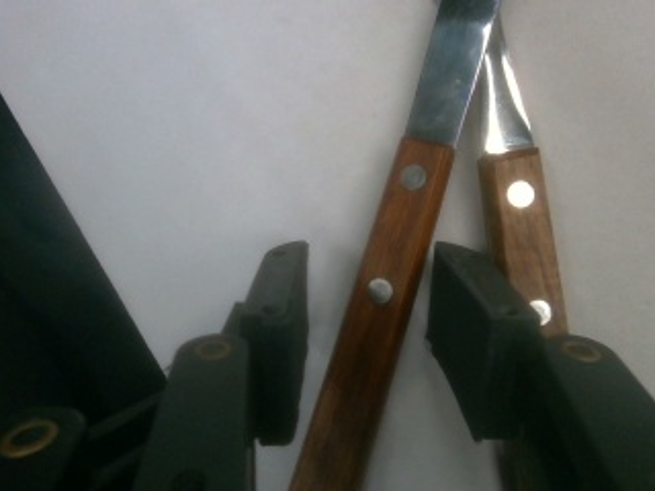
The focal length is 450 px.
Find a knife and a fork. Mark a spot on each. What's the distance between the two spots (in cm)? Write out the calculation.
Knife: at (414, 205), depth ≈ 10.1 cm
Fork: at (518, 219), depth ≈ 10.0 cm
Gap in the image plane ≈ 2.3 cm
Depth gap = 10.1 − 10.0 = 0.1 cm
Straight-line distance = √(gap in the image plane² + depth gap²) = √(2.3² + 0.1²) = 2.3 cm
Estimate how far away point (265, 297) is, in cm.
7.6
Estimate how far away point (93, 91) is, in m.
0.12
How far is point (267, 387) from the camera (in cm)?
7.2
